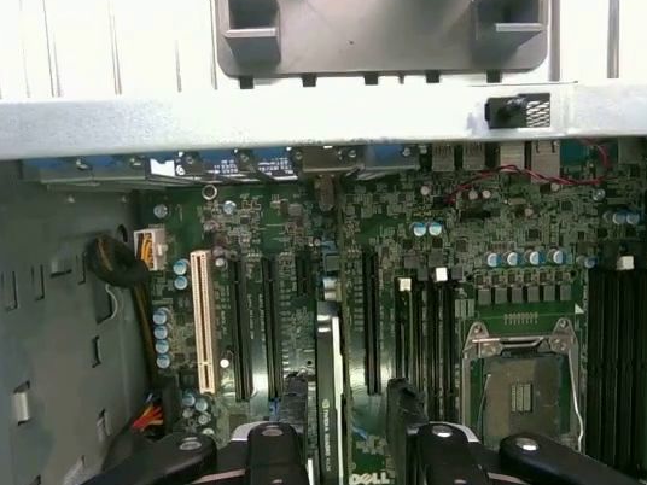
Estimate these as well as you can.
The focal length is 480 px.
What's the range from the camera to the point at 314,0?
About 0.296 metres from the camera.
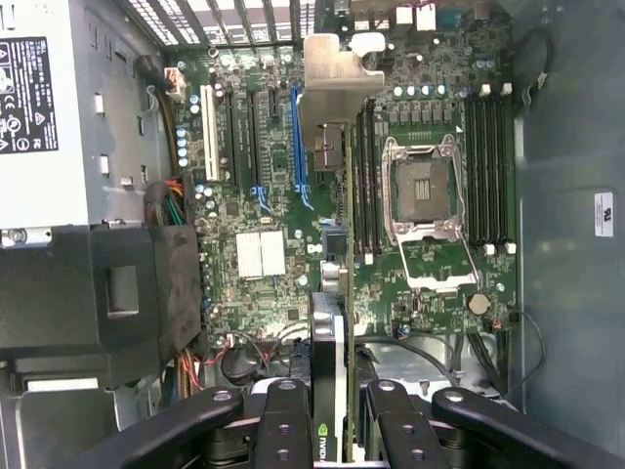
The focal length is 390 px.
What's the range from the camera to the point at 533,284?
About 0.351 metres from the camera.
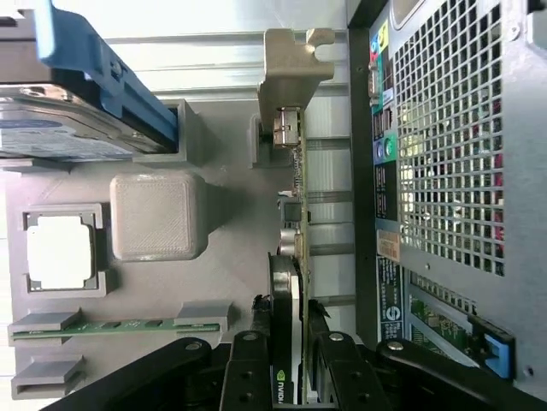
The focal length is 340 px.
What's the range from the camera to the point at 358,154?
About 0.239 metres from the camera.
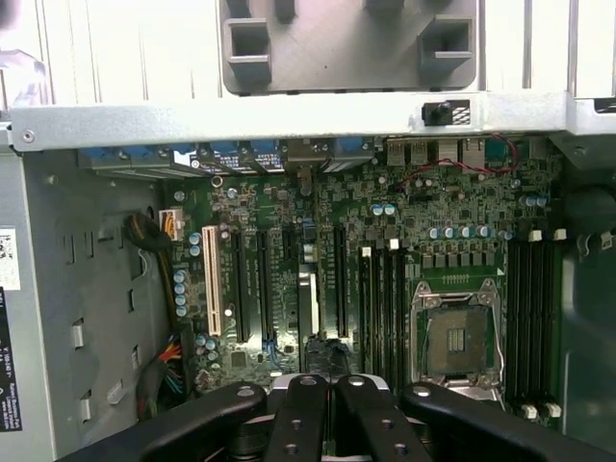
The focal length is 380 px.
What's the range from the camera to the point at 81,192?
About 0.195 metres from the camera.
